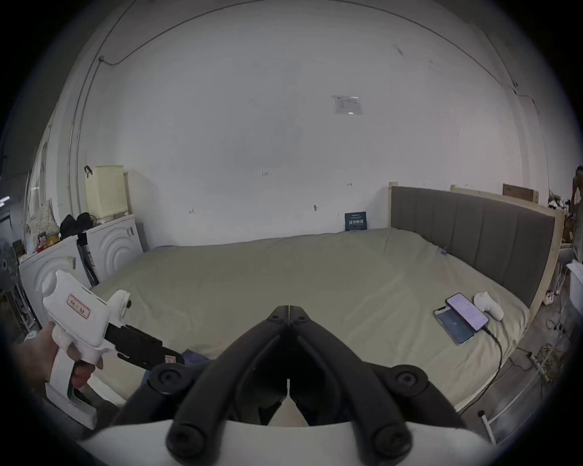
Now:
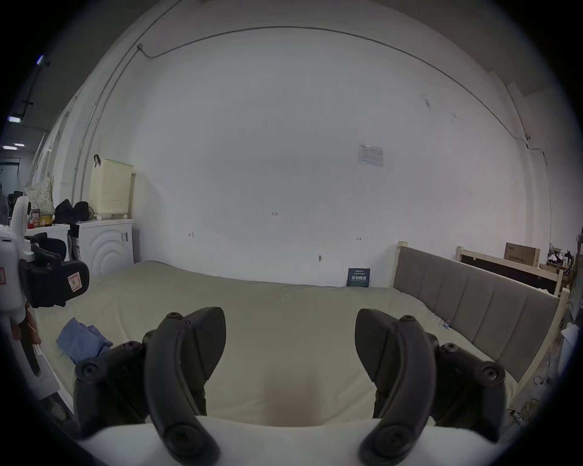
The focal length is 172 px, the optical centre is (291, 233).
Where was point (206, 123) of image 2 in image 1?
[184, 107]
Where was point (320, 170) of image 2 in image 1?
[300, 126]
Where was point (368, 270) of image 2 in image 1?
[364, 213]
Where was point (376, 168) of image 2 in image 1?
[355, 116]
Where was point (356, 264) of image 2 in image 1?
[351, 209]
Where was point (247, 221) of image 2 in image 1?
[241, 186]
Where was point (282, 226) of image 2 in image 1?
[274, 183]
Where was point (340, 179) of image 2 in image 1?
[321, 131]
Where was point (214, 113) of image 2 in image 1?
[190, 96]
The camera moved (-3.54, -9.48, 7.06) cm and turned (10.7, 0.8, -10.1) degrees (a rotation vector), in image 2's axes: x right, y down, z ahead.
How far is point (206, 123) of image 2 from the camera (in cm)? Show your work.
Match in image 1: (184, 107)
Lens distortion: too large to triangulate
Depth ~ 110.0 cm
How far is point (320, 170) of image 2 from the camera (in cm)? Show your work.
Match in image 1: (300, 126)
Lens distortion: too large to triangulate
Depth ~ 112.5 cm
